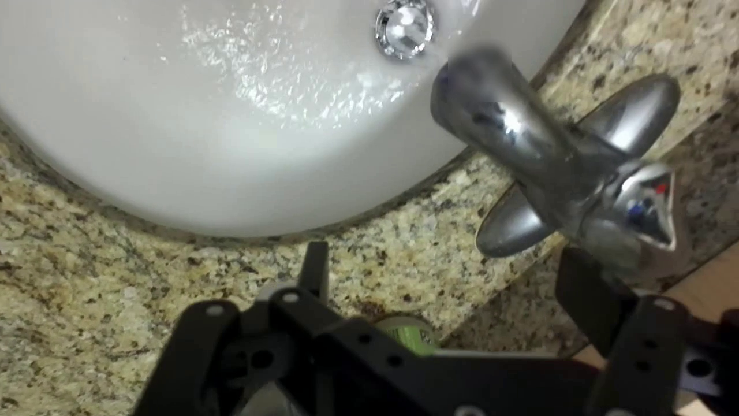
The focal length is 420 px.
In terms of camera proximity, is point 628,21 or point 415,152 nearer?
point 628,21

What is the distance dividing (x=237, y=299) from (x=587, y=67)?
0.964ft

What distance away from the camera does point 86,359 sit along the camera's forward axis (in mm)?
350

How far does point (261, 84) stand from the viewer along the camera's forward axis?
0.38m

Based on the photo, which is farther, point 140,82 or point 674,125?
point 140,82

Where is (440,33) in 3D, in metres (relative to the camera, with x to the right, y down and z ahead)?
(0.064, -0.159, 0.381)

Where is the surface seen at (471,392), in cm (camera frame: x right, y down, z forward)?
(1.8, 3.2, 7.5)

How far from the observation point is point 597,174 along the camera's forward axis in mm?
239

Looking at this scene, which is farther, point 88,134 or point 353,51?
point 353,51

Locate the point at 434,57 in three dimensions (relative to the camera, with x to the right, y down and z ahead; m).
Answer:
(0.059, -0.139, 0.387)

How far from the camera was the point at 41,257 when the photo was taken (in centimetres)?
29.2

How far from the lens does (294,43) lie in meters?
0.37

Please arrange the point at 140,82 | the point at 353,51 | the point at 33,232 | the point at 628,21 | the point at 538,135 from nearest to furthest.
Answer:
the point at 538,135 → the point at 628,21 → the point at 33,232 → the point at 140,82 → the point at 353,51

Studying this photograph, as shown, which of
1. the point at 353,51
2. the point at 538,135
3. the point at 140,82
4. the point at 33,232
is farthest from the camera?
the point at 353,51

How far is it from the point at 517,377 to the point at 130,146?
309 mm

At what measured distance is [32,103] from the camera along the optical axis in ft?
0.86

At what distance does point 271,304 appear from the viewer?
0.11 metres

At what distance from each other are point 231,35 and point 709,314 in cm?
38.2

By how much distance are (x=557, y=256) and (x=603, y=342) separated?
0.702 ft

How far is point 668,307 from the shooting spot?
4.51 inches

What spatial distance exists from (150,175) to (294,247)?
11.9 centimetres

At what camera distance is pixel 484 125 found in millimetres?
193

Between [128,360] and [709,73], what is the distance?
47.9 centimetres
